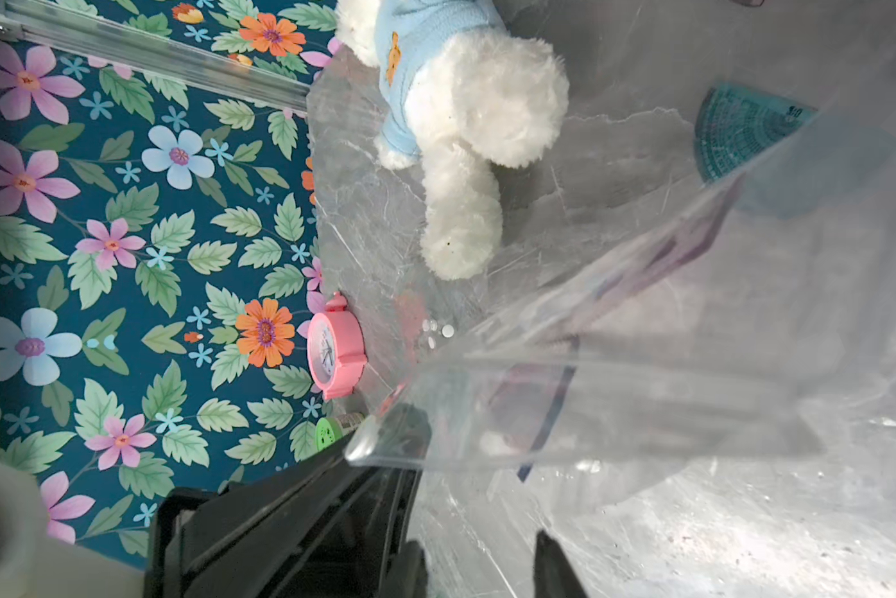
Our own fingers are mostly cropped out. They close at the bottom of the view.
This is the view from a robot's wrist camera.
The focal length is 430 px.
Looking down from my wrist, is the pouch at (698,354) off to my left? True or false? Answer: false
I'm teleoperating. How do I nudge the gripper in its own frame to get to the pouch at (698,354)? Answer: right by 145mm, down by 56mm, forward by 176mm
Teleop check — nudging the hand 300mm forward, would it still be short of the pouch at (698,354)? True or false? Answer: false
